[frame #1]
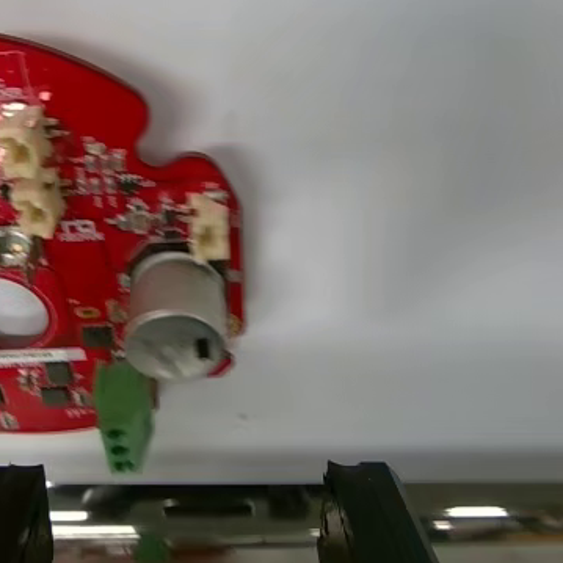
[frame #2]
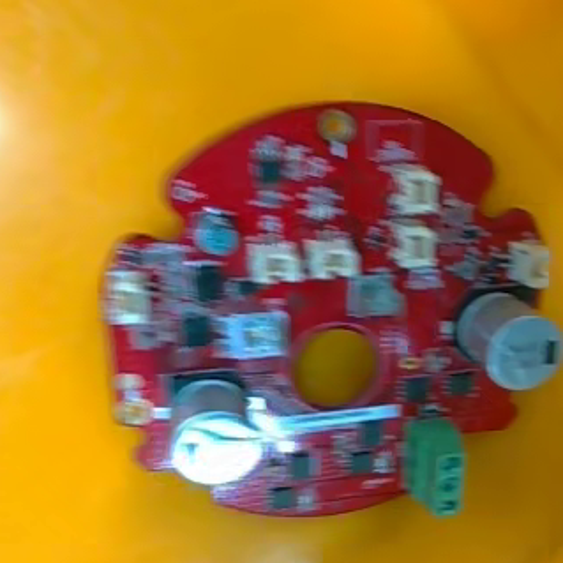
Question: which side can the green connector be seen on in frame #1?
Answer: left

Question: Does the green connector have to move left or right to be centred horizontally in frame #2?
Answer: left

